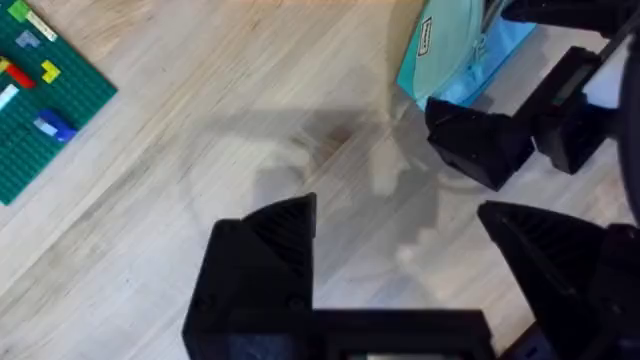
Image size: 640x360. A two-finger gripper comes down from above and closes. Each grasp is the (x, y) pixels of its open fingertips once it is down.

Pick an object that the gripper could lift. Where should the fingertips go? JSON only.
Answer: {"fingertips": [[43, 137], [70, 109]]}

